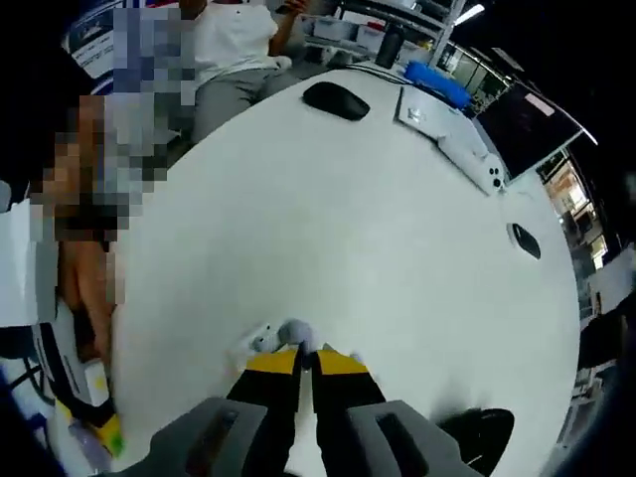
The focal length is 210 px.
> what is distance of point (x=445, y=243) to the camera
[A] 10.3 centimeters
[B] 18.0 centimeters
B
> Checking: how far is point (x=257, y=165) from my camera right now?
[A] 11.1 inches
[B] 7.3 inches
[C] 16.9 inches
B
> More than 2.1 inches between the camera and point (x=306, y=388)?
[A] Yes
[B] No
A
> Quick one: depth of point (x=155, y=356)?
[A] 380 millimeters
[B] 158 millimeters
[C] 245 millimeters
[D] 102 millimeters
D
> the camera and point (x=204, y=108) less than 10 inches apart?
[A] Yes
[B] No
B
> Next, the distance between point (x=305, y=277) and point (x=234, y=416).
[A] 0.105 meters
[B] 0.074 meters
A
